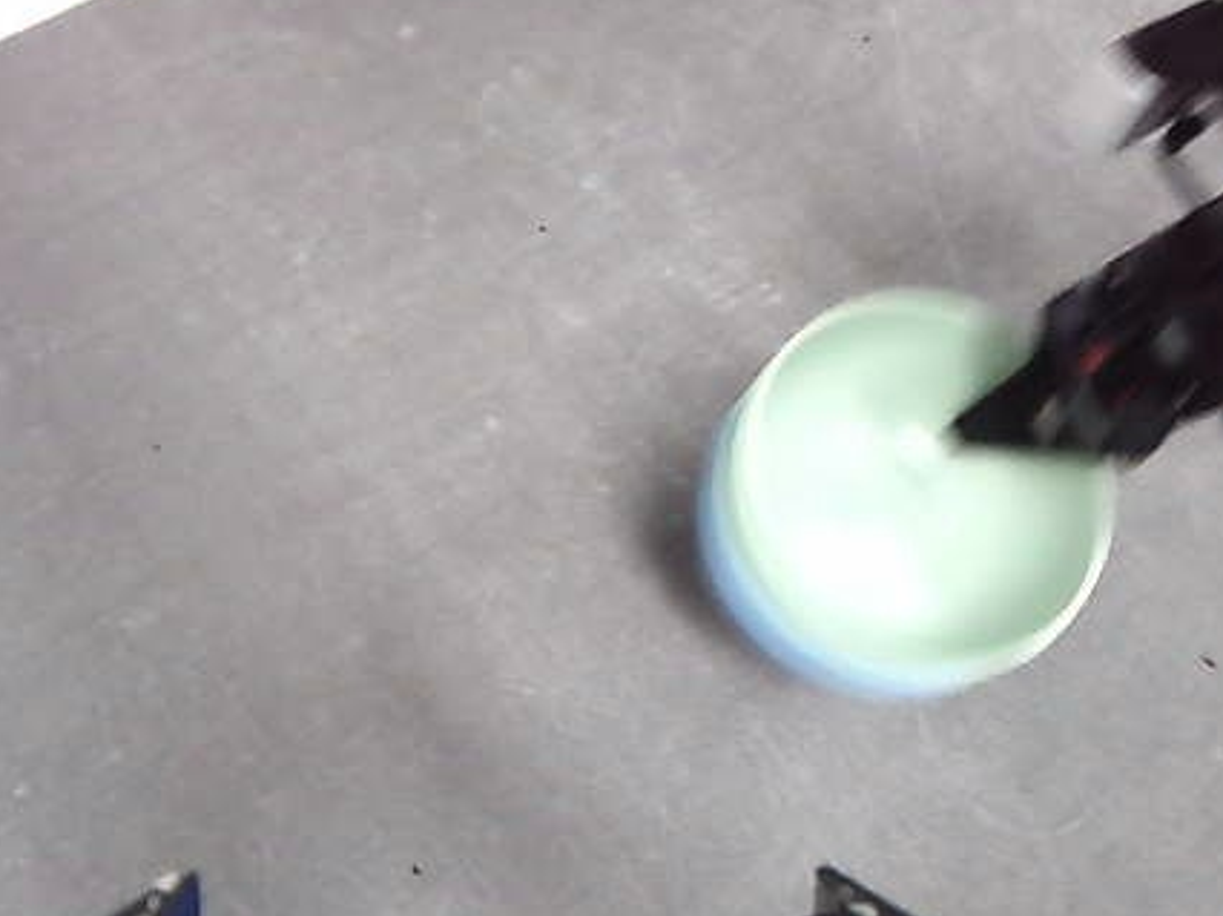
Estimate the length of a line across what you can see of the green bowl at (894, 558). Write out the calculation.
Physical size ≈ 14.6 cm
Opposite edges: (789, 341), (1006, 669)
Size in pixels = √((1006 − 789)² + (669 − 341)²) = 393 px
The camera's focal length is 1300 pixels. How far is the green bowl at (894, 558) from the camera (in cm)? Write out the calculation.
Depth = focal length × physical size / size in pixels = 1300 × 14.6 / 393 = 48.3 cm
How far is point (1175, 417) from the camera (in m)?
0.436
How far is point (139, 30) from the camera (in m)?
0.741
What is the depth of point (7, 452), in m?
0.614
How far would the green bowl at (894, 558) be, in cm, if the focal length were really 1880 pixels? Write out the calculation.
Depth = focal length × physical size / size in pixels = 1880 × 14.6 / 393 = 69.8 cm
